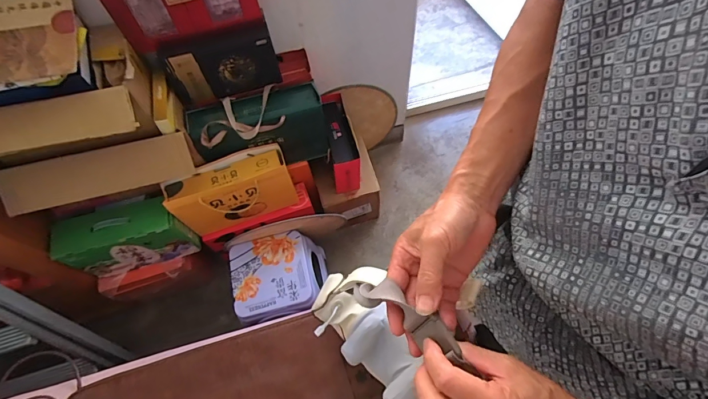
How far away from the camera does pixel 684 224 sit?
0.746 ft

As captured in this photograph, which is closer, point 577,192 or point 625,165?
point 625,165

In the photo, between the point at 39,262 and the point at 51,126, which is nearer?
the point at 51,126

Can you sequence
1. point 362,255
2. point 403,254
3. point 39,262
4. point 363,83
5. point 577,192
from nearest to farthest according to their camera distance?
point 577,192 → point 403,254 → point 39,262 → point 363,83 → point 362,255

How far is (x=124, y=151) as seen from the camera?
0.922 metres

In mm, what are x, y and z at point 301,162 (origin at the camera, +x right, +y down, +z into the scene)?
(-177, -124, 1252)

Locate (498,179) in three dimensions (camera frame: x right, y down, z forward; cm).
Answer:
(15.0, -2.0, 38.6)

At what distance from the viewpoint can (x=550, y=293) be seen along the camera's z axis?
0.340 m

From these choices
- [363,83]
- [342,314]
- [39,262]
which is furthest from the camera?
[363,83]

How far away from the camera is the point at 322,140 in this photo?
46.66 inches

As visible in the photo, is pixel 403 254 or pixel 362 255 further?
pixel 362 255

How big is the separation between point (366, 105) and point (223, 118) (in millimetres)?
542

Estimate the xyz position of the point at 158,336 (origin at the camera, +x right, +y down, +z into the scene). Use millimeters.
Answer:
(-699, 489, 1333)

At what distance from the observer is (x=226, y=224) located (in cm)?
123.7

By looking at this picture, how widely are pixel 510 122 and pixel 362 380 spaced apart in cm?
58.2

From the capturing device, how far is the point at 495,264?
0.443m

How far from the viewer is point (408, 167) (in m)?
1.662

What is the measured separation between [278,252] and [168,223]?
32.9cm

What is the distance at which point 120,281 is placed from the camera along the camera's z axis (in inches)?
47.60

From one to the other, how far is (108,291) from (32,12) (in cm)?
80.4

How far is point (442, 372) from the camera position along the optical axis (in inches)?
11.86

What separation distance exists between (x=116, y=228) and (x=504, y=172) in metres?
1.064

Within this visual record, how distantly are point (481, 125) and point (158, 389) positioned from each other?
761 millimetres
